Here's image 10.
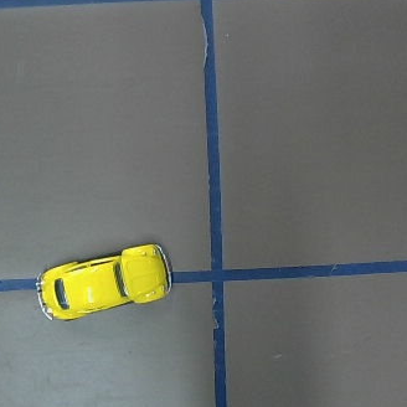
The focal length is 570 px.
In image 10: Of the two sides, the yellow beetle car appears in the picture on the left.
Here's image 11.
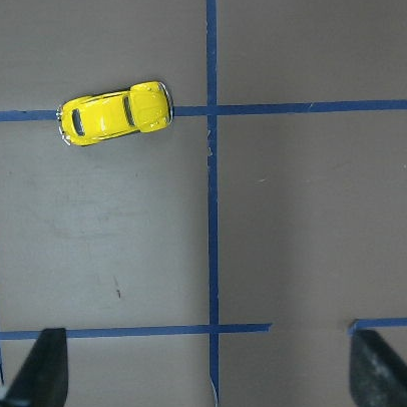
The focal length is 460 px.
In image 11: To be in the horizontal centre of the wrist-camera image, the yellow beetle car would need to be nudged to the right.
